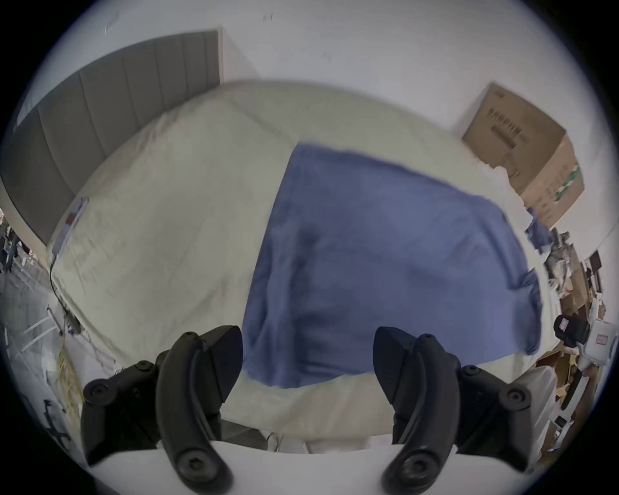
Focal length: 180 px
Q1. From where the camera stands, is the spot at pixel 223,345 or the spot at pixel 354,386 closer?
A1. spot at pixel 223,345

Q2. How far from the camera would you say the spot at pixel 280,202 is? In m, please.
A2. 0.228

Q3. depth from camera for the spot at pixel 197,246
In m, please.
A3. 0.185

